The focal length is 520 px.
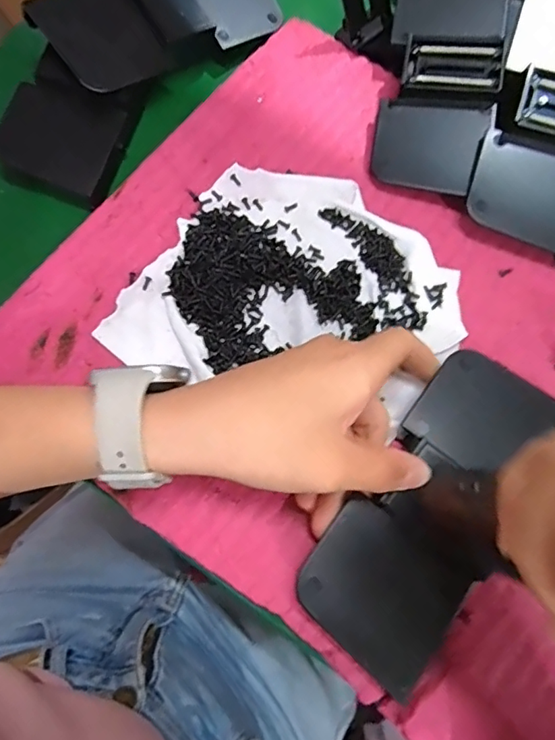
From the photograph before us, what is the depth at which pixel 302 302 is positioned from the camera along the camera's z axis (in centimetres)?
30.8

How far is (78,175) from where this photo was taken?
318 millimetres

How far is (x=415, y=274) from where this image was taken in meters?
0.312

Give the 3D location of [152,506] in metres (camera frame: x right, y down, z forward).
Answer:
(-0.067, 0.072, 0.279)

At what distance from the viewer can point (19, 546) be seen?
1.732 feet

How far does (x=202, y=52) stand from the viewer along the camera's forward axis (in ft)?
1.133

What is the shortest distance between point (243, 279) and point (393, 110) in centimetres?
15.2

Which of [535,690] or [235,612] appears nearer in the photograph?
[535,690]

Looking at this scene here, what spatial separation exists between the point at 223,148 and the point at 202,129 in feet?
0.066

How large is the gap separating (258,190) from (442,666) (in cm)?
28.0

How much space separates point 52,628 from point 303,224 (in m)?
0.343

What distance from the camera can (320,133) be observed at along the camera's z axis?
0.344 metres

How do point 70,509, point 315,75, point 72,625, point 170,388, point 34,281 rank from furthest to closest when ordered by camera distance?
point 70,509 → point 72,625 → point 315,75 → point 34,281 → point 170,388

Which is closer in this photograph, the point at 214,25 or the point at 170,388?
the point at 170,388

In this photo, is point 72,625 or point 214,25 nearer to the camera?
point 214,25

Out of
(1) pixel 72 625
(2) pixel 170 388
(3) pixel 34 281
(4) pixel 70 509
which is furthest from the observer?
(4) pixel 70 509

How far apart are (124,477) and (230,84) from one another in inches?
10.83

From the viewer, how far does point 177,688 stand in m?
0.384

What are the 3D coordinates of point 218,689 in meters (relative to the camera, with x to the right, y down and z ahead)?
(-0.045, 0.240, 0.403)

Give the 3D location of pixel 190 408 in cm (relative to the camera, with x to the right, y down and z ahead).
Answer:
(-3.7, 1.6, 22.3)

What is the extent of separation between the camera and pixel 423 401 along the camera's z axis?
0.277 m

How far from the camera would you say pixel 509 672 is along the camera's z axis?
0.262 metres

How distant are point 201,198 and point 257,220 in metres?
0.038
